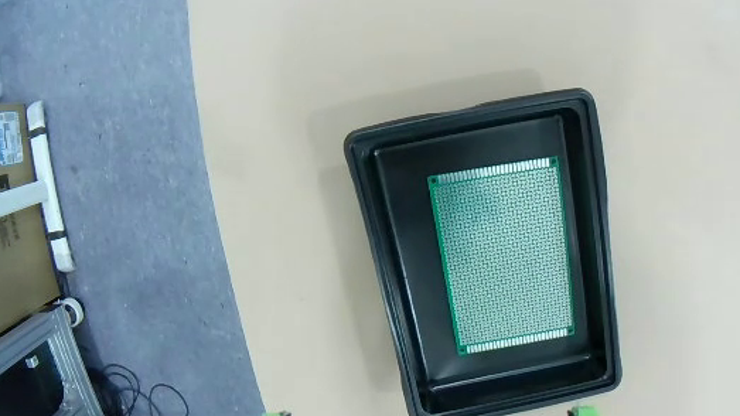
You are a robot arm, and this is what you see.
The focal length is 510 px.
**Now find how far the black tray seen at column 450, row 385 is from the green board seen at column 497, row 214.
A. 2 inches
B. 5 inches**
B.

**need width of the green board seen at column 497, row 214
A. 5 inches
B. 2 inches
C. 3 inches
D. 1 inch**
C.

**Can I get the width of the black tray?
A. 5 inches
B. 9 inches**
A.

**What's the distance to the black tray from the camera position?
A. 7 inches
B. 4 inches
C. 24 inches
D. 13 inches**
D.

